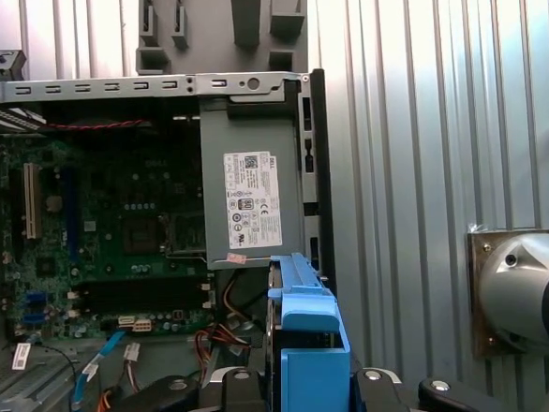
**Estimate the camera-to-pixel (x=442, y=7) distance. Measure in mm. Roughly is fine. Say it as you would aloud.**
Four hundred seventy-six millimetres

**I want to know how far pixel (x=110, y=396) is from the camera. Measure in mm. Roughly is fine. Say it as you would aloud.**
Four hundred thirteen millimetres

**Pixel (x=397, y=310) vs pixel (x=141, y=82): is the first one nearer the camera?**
Nope

